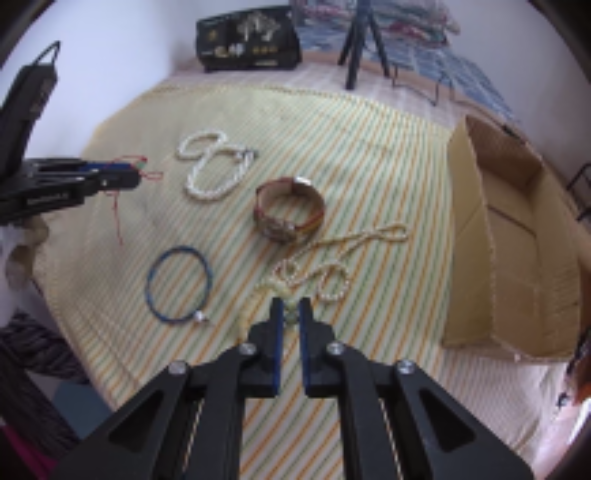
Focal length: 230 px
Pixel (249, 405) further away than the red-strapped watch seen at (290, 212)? No
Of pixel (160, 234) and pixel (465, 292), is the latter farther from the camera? No
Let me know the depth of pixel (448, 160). 0.216 m
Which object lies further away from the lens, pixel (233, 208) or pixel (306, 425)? Pixel (233, 208)
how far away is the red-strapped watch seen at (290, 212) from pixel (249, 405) 0.161 m
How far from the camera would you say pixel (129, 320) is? 0.163 m
